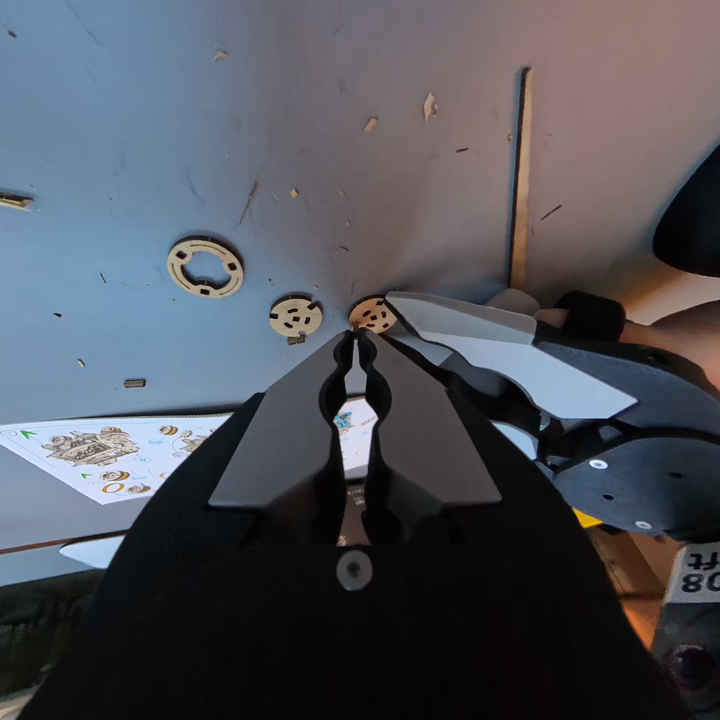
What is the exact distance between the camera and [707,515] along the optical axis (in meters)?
0.12

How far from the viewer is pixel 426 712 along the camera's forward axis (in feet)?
0.12

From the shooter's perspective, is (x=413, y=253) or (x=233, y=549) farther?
(x=413, y=253)

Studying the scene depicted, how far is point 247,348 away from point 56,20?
11.3 centimetres

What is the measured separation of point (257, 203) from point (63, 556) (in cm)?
49.1

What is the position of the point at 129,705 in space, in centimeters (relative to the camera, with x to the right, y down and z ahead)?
(-2.9, 4.3, 3.8)

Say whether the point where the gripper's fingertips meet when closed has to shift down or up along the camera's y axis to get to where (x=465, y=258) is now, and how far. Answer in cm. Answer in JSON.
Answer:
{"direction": "up", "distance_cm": 3.4}

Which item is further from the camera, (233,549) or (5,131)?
(5,131)

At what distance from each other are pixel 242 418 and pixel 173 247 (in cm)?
6.8

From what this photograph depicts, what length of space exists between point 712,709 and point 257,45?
204 millimetres

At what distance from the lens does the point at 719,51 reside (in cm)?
9.7

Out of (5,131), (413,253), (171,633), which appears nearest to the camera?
(171,633)

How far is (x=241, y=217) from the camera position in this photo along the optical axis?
0.346 ft

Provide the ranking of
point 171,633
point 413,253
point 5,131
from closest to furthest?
point 171,633
point 5,131
point 413,253

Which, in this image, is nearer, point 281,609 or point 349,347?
point 281,609

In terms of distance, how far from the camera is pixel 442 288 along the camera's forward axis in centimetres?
15.3

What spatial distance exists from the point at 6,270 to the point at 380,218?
13.0cm

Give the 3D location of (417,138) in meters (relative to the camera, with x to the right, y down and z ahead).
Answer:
(0.019, -0.072, 0.098)

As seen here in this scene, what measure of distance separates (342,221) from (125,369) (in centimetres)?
12.7

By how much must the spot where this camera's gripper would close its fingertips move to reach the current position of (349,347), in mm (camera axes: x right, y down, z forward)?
(-3, 8, -27)

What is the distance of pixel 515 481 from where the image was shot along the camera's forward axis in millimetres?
68

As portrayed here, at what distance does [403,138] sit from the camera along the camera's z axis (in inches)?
3.83

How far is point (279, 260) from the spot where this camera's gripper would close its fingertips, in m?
0.05

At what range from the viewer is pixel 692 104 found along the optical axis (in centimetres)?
10.8

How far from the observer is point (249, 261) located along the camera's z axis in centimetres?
11.9

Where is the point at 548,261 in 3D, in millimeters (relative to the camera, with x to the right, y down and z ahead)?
(96, -50, 154)

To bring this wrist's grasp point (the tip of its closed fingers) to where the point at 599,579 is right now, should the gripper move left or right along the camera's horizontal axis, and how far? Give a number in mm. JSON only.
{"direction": "right", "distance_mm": 43}
